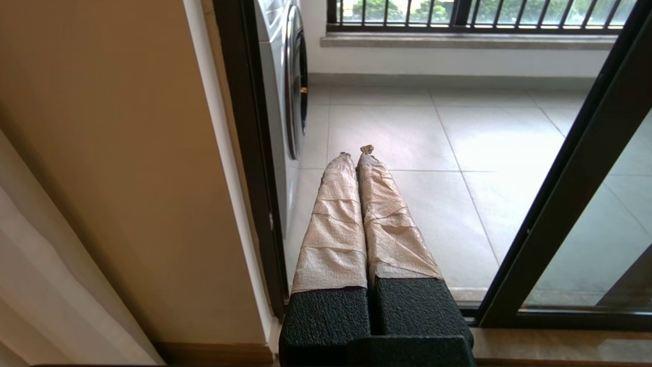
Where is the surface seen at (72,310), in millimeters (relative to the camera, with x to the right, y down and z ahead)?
(-481, 242, 658)

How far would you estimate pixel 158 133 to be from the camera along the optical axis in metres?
0.504

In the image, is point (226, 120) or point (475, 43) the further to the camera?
point (475, 43)

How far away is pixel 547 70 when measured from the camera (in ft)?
7.293

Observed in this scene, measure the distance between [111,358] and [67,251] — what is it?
0.920 ft

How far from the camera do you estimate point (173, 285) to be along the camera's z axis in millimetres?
788

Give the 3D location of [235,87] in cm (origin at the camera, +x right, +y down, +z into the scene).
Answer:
(-13.7, -14.6, 53.7)

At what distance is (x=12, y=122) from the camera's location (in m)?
0.519

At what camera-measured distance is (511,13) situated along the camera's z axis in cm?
216.4

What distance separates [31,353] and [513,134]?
2.047 metres

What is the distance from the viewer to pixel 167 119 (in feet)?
1.597

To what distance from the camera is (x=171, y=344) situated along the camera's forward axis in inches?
39.13

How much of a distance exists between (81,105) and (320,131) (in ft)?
4.715

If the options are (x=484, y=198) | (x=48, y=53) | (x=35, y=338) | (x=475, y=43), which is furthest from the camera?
(x=475, y=43)

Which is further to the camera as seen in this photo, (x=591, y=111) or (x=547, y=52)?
(x=547, y=52)

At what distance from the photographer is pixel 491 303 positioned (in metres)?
0.923

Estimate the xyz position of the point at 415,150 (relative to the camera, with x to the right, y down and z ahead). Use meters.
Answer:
(0.447, -0.163, 1.757)

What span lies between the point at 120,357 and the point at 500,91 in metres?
2.297

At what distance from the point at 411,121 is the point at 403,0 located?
78.9cm

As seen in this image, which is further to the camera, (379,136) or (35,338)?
(379,136)

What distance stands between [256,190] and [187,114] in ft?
0.795

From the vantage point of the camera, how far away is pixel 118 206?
0.624m

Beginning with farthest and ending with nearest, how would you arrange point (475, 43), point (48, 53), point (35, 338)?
point (475, 43) → point (35, 338) → point (48, 53)
